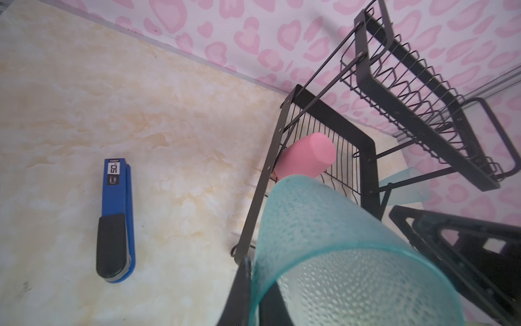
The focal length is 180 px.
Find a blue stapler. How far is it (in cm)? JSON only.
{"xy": [114, 248], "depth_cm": 20.5}
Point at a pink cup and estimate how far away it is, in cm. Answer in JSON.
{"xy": [306, 159], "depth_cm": 31.3}
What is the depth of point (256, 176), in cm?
38.9
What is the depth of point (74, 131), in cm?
27.9
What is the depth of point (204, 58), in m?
0.467
